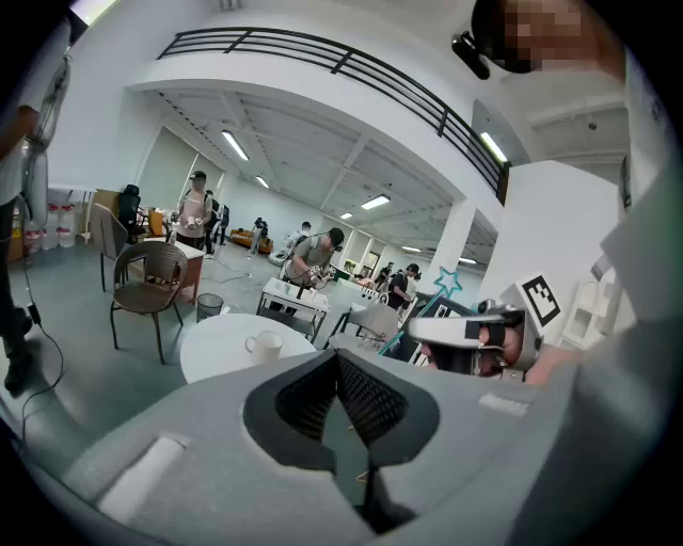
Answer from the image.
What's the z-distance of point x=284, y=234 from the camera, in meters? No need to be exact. Roughly 5.09 m from the viewpoint.
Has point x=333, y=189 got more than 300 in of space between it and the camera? no
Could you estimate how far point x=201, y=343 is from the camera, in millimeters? It's roughly 403 mm from the lens.
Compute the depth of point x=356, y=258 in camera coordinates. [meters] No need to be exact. The depth is 5.03 m.
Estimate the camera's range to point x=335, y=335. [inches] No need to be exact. Approximately 50 in.
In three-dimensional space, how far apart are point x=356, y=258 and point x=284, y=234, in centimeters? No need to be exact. Approximately 250 cm.
